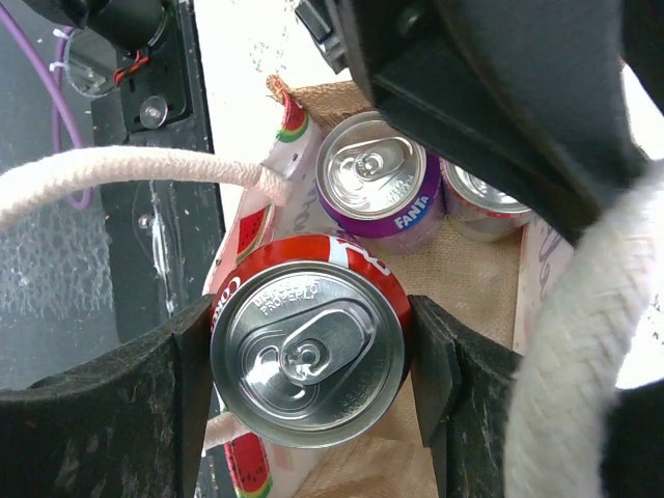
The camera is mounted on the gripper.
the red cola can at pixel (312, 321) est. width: 55 millimeters.
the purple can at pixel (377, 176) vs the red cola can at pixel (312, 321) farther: The purple can.
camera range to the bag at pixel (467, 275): 287 millimeters.
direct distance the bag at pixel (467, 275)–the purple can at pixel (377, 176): 142 millimeters.
